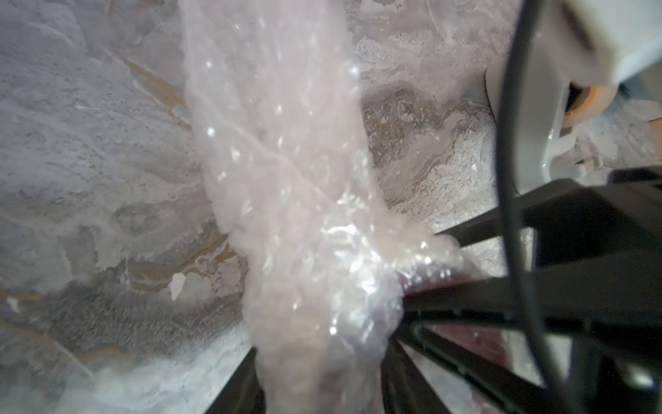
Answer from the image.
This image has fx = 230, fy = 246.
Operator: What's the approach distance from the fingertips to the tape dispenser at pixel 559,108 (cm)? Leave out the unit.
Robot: 13.0
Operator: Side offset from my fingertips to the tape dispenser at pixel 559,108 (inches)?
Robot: right by 7.1
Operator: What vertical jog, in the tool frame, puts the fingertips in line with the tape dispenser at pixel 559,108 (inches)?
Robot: up by 2.9
